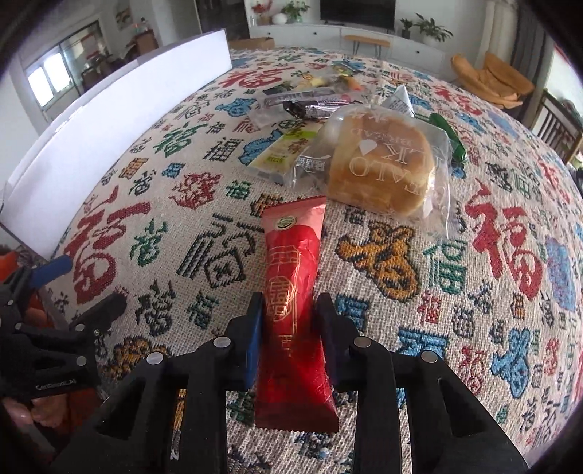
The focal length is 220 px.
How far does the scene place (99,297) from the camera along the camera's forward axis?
5.33 inches

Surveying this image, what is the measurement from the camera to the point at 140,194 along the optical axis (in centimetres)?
18.9

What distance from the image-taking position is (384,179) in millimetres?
126

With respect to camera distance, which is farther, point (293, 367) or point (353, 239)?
point (353, 239)

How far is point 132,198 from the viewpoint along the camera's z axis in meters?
0.19

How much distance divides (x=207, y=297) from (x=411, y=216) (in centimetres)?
15.0

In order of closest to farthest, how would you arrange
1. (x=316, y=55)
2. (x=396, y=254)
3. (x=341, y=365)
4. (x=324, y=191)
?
(x=341, y=365), (x=396, y=254), (x=324, y=191), (x=316, y=55)

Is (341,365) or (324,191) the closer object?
(341,365)

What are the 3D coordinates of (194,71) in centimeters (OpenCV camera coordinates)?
(-16.6, -30.0, 28.7)

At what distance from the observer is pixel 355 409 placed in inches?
3.69

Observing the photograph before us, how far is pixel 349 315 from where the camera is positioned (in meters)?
0.12

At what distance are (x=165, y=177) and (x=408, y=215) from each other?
220 mm

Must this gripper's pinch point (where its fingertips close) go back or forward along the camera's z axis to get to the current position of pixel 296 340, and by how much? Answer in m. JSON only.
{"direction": "back", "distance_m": 0.036}

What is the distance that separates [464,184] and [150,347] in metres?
0.30

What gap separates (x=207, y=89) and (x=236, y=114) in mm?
147

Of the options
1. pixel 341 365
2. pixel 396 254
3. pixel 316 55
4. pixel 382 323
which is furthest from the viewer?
pixel 316 55

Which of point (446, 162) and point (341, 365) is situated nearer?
point (341, 365)

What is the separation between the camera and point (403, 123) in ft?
0.44

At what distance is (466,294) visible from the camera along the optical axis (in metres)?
0.12

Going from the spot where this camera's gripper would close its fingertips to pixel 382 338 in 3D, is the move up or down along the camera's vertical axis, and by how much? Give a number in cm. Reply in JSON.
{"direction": "down", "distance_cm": 1.9}

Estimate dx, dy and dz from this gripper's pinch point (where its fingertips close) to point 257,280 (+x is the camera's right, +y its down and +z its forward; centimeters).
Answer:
(-2.0, -1.2, 0.8)

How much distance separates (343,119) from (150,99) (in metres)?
0.29

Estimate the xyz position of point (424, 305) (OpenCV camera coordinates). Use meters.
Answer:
(0.085, 0.040, 0.119)

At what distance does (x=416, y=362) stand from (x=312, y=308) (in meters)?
0.06

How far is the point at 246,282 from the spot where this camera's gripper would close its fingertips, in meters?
0.03

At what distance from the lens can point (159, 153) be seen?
0.731ft

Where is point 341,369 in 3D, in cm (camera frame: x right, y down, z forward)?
(1.8, 4.3, 6.6)
